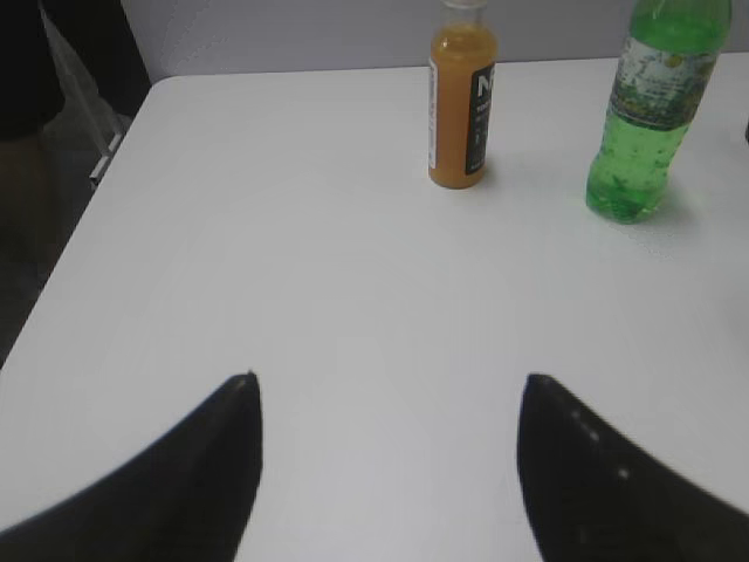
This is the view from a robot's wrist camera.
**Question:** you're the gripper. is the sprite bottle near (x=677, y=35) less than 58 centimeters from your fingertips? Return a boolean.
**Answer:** True

